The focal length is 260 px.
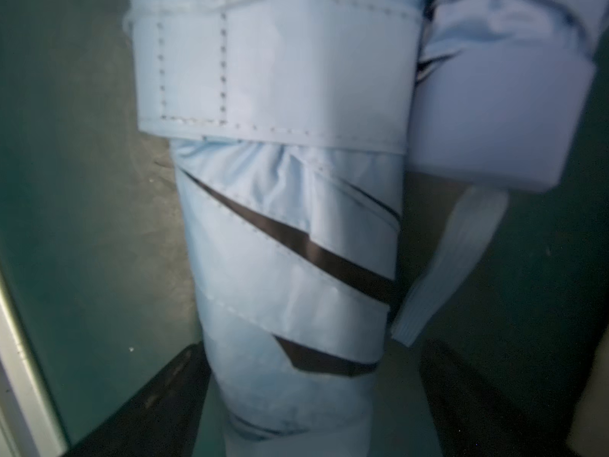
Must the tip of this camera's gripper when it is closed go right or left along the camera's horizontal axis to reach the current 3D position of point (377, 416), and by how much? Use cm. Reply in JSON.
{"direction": "right", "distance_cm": 2.7}

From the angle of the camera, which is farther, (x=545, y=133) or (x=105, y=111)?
(x=105, y=111)

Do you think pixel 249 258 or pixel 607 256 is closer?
pixel 249 258

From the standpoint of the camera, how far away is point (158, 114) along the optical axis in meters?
0.060

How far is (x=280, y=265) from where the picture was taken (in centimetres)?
6.5

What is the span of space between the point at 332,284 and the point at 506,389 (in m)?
0.121

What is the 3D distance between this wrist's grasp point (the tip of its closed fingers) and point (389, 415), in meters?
0.053

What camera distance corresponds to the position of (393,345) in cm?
11.3

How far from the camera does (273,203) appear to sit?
61mm

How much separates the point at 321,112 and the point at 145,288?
9.2 centimetres

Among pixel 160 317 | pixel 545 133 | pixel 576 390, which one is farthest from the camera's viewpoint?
pixel 576 390

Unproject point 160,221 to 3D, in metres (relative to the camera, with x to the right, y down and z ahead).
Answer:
(-0.053, -0.003, 0.096)

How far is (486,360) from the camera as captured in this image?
118mm

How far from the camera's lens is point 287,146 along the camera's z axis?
0.192 feet

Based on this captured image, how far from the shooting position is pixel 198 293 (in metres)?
0.074

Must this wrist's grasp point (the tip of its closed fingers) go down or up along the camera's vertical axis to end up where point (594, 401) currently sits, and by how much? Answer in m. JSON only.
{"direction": "down", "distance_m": 0.027}

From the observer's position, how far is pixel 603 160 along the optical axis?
10.1 centimetres

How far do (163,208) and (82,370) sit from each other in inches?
2.83

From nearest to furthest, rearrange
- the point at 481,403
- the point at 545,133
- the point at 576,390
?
1. the point at 545,133
2. the point at 481,403
3. the point at 576,390

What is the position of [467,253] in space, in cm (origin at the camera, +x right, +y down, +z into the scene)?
(6.5, 0.9, 10.0)

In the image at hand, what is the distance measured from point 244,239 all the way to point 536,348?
14.5cm

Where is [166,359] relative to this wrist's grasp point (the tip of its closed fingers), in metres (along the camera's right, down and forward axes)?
(-0.064, 0.003, 0.012)

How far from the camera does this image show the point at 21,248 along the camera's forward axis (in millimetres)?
95

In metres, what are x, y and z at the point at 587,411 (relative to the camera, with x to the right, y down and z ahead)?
(0.133, 0.080, 0.119)

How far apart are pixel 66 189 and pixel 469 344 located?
172mm

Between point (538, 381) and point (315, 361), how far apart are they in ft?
0.413

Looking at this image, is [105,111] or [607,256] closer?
[105,111]
